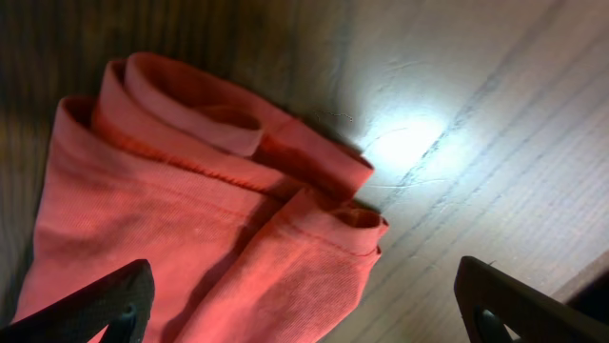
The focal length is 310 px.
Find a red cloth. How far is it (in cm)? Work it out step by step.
Position in the image: (197, 185)
Edge pixels: (46, 179), (376, 245)
Apparent size = √((376 - 46)² + (245 - 179)²) = 337 px
Real size ≈ 12.3 cm
Depth = focal length · real size / apparent size = 310 · 12.3 / 337 = 11.3 cm
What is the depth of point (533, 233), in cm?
16.7
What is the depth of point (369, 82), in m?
0.11
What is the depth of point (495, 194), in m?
0.15
